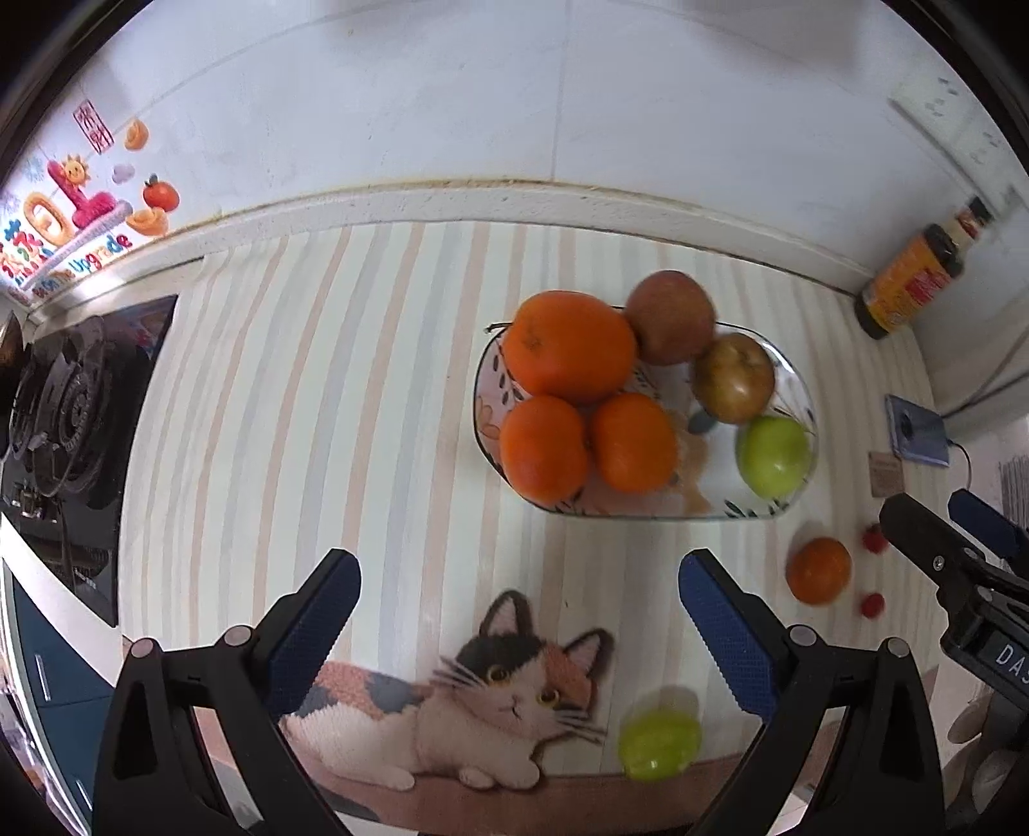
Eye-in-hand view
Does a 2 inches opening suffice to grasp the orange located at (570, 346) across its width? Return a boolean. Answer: false
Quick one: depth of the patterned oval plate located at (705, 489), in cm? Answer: approximately 26.5 centimeters
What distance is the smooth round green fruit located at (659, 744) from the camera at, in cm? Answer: approximately 18.4 centimeters
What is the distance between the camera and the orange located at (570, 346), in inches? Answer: approximately 8.7 inches
